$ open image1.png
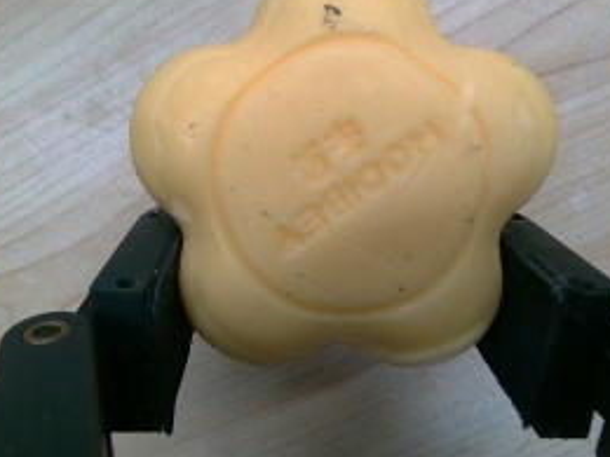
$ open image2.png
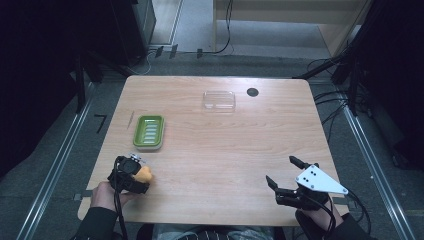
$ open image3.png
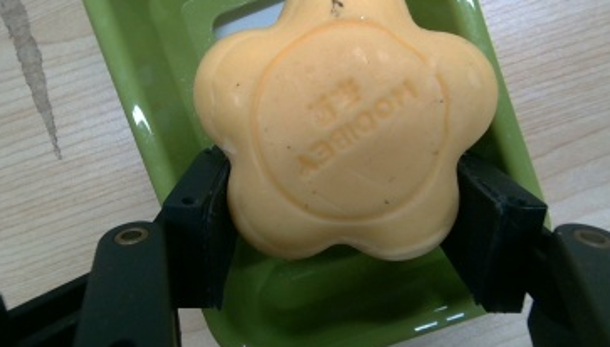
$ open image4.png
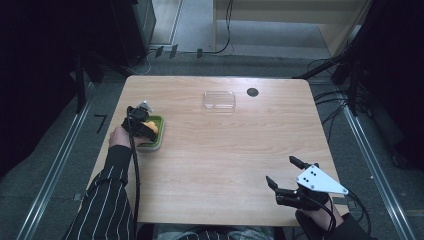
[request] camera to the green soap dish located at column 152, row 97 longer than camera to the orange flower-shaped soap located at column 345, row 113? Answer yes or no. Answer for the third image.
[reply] yes
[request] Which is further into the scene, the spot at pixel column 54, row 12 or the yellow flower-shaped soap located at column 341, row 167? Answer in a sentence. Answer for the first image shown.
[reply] The spot at pixel column 54, row 12 sits farther back.
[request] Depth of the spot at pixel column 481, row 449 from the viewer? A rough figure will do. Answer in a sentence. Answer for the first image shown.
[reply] It's about 5 in away.
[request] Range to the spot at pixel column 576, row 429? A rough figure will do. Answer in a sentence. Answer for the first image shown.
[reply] The spot at pixel column 576, row 429 sits about 3 in away.
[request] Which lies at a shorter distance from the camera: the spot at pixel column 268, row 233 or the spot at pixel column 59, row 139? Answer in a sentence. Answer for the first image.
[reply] It's the spot at pixel column 268, row 233.
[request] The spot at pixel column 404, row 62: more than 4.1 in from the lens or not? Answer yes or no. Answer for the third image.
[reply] no
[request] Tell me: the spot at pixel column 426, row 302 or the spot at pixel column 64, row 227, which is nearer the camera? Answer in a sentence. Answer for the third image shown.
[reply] The spot at pixel column 426, row 302 is closest.
